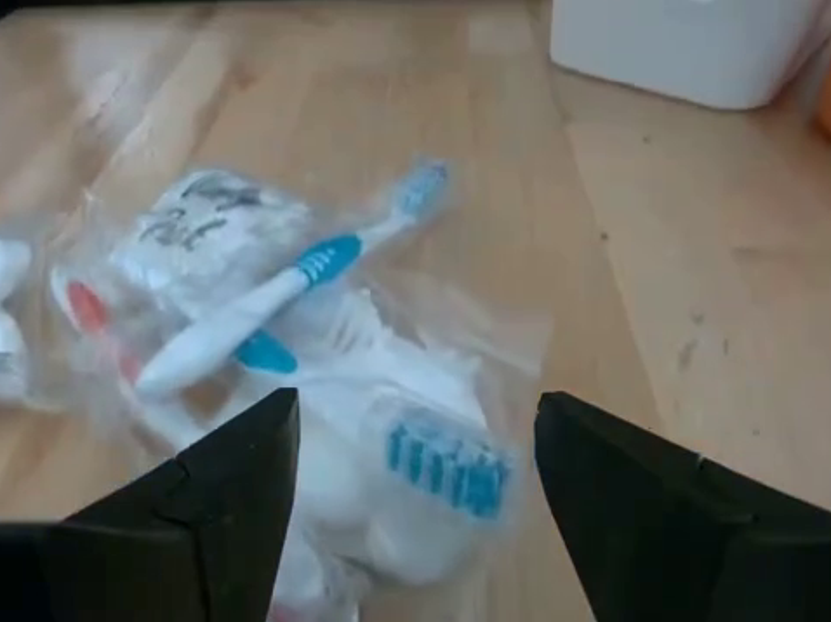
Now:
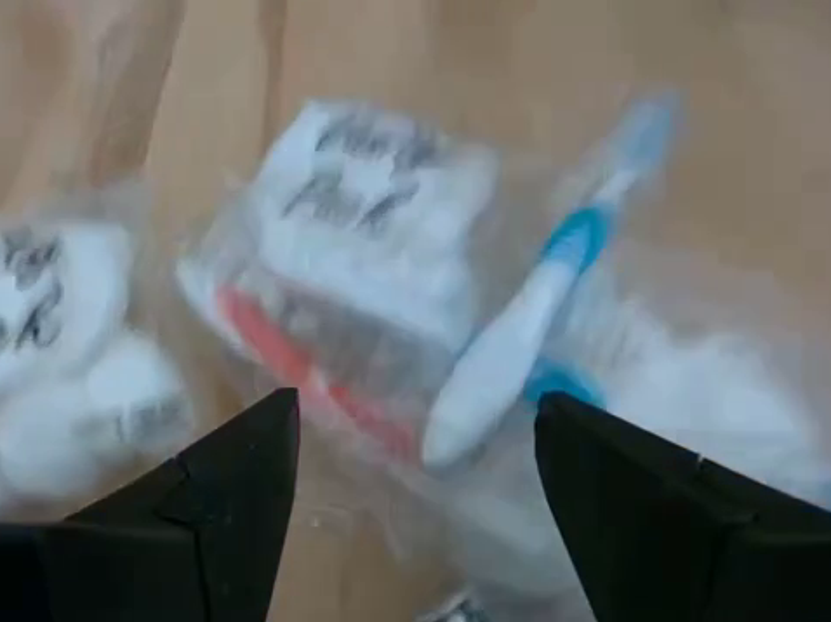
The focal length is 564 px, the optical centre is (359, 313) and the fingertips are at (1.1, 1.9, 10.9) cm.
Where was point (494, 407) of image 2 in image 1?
[203, 360]
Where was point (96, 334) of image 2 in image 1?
out of view
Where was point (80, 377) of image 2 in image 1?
out of view
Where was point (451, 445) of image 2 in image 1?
[160, 384]
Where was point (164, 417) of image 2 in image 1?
out of view
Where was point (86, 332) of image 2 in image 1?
out of view
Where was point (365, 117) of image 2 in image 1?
[223, 176]
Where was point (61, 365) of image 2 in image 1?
out of view
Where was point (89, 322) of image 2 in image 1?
out of view
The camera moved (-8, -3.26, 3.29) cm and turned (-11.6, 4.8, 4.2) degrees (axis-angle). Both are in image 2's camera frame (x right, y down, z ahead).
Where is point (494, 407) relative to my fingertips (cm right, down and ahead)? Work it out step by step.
In image 1: (203, 360)
Lens distortion: small
Corrected for the turn = (203, 360) rotated by (11.6, -4.8, -4.2) degrees = (150, 259)
Disparity in x = 150 - 494 = -344 px
Pixels from centre = 150 - 359 = -209 px
Depth = (focal length * move right - pixels from centre * move ahead) / disparity = (564 * (-8) - (-209) * 3.29) / (-344) = (-4512 - (-687.61)) / (-344) = -3824.39 / (-344) = 11.1 cm
Right of the camera = (x - centre x) * depth / focal length = (494 - 359) * 11.1 / 564 = 2.7 cm
Down from the camera = (y - centre y) * depth / focal length = (407 - 313) * 11.1 / 564 = 1.8 cm
From the fingertips = (right, down, depth) - fingertips = (2.7, 1.8, 11.1) - (1.1, 1.9, 10.9) = (1.6, -0.1, 0.2) cm
Between the fingers? yes
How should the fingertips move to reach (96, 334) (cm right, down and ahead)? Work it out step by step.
In image 1: out of view, so can't triangulate
Estimated depth ≈ 13.2 cm
Right of the camera = (x - centre x) * depth / focal length = (96 - 359) * 13.2 / 564 = -6.2 cm
Down from the camera = (y - centre y) * depth / focal length = (334 - 313) * 13.2 / 564 = 0.5 cm
From the fingertips = (right, down, depth) - fingertips = (-6.2, 0.5, 13.2) - (1.1, 1.9, 10.9) = (-7.3, -1.4, 2.3) cm
Between the fingers? no
